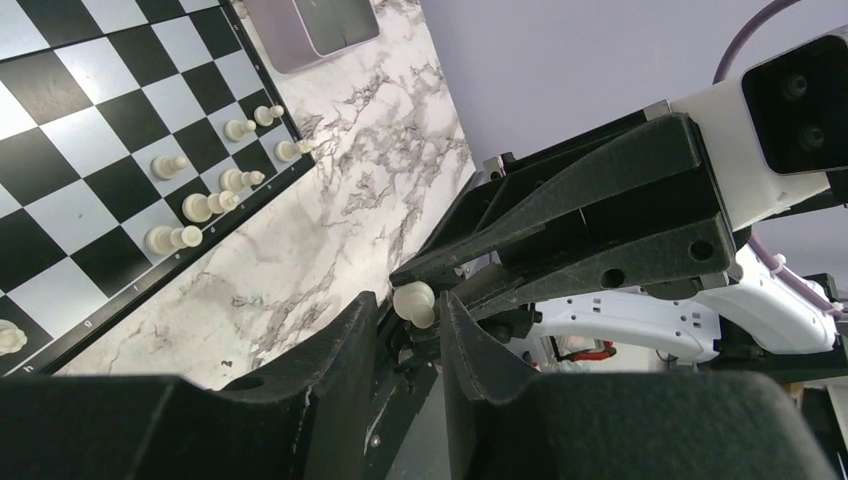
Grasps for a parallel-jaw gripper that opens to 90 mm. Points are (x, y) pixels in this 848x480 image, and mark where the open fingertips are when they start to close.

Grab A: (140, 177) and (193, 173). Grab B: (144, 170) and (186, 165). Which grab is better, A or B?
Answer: B

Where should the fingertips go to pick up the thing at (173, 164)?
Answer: [[161, 144], [166, 186]]

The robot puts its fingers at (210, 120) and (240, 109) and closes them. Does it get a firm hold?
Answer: No

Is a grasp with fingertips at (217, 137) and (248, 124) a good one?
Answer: Yes

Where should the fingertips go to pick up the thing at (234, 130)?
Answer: [[220, 106], [247, 152]]

